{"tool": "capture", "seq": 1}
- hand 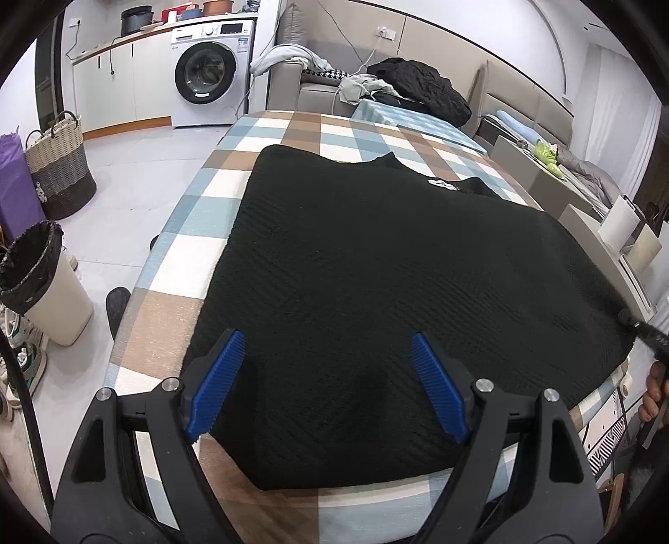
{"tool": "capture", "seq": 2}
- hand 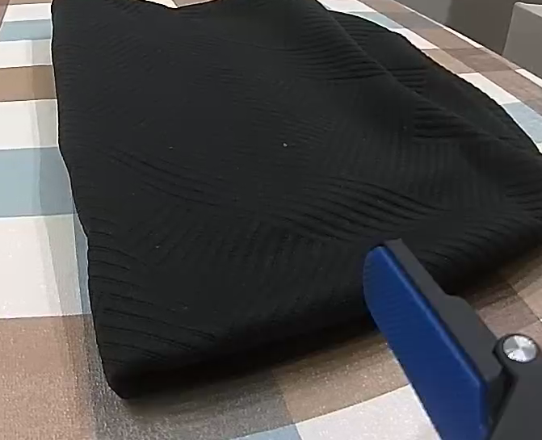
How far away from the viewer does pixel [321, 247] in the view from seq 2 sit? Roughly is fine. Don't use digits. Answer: Twenty-four centimetres.
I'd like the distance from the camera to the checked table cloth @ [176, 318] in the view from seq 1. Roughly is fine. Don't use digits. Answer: Eighteen centimetres.
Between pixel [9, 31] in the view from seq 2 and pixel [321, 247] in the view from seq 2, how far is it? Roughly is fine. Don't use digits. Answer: Forty-four centimetres.
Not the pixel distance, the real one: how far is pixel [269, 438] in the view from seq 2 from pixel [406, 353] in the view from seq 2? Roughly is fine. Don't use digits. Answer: Ten centimetres.
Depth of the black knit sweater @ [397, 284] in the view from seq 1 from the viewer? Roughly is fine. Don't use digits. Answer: Twenty-two centimetres.
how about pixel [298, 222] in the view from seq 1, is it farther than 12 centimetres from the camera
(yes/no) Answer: Yes.
